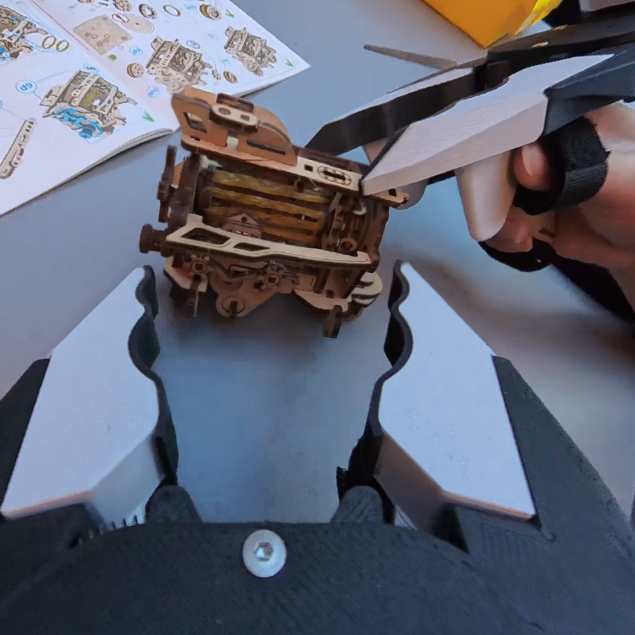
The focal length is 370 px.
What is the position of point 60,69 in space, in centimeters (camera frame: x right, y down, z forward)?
(-15.1, -14.5, 19.0)

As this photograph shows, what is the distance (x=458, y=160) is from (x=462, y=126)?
11mm

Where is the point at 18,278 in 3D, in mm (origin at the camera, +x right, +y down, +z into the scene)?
(-130, -17, 144)

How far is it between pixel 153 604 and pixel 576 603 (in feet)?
0.18

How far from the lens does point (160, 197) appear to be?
4.65 inches

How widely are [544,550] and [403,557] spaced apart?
0.02m

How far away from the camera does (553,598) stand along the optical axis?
0.06 meters

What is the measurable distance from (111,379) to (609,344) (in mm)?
321

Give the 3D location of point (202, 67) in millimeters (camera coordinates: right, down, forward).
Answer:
(-81, -174, 237)

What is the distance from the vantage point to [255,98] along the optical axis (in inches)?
9.98

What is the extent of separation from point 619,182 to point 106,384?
0.21 m

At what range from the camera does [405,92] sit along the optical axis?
17.9 centimetres

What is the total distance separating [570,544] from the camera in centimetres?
6.1

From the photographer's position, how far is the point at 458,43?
1.399 feet

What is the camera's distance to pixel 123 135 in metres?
0.19

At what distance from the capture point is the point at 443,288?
0.24 metres

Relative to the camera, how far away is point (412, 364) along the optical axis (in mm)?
90
